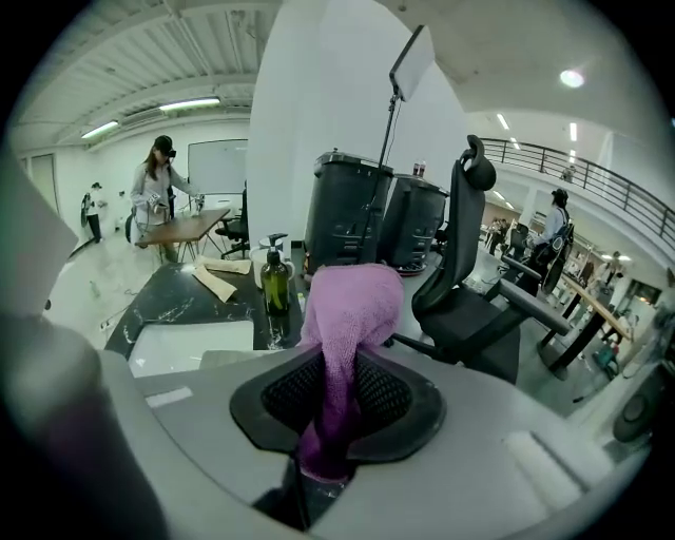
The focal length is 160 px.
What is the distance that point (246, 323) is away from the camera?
327 mm

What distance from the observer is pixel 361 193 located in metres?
1.055

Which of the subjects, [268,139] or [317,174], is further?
[317,174]

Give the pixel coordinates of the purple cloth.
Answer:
[353,300]

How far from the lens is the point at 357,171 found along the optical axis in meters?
0.965

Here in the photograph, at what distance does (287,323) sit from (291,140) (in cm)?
82.2

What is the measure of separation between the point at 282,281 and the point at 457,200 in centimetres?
55.0

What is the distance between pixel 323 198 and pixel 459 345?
1097mm

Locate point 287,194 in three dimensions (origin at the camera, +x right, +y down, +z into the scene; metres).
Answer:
(-0.280, -0.387, 0.788)

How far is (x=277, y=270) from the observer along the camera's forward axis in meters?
0.310

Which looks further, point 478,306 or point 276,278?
point 478,306

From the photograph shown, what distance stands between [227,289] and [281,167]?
0.658 meters

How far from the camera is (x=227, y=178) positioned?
209.8 cm

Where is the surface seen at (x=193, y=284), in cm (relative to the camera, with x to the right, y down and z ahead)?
(-43.0, 5.0, 37.2)

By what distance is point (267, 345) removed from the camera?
0.290 meters

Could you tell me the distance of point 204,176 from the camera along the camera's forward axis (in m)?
1.935

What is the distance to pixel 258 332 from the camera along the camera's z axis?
0.312m

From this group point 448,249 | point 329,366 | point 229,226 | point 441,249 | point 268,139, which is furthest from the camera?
point 441,249
